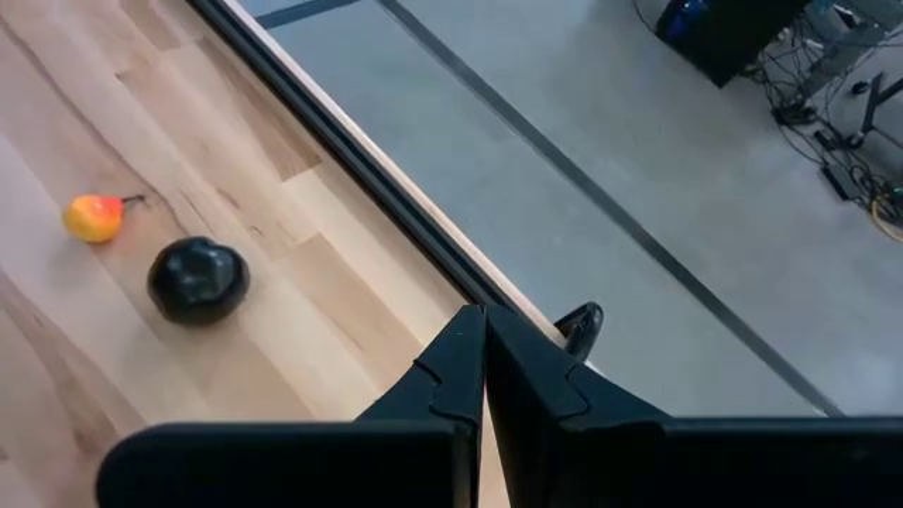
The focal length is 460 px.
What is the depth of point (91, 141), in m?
0.346
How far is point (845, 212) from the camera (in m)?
2.061
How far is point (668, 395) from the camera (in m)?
1.376
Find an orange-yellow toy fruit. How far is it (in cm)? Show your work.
Pixel: (92, 216)
Endpoints: (91, 242), (94, 195)
Apparent size = sqrt((94 - 91)**2 + (242 - 195)**2) = 47 px
True size ~ 3.1 cm
Distance from the camera = focal length * true size / apparent size = 460 * 3.1 / 47 = 30.3 cm
